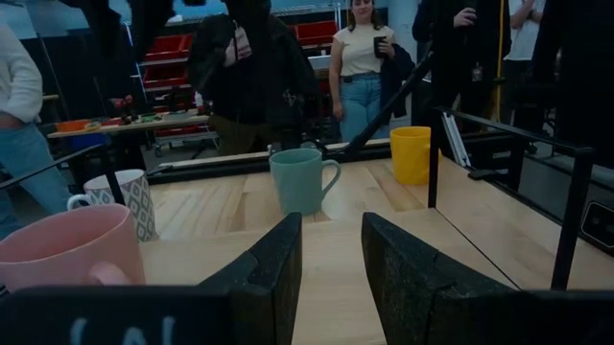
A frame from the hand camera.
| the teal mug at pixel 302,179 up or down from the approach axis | down |
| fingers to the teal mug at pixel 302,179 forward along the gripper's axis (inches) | 15.1 |
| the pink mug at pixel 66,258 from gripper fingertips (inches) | 8.2 |
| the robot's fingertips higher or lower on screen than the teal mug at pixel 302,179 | lower |
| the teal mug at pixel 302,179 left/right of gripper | left |
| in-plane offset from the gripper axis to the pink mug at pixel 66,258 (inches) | left by 7.0 and down by 2.8 |
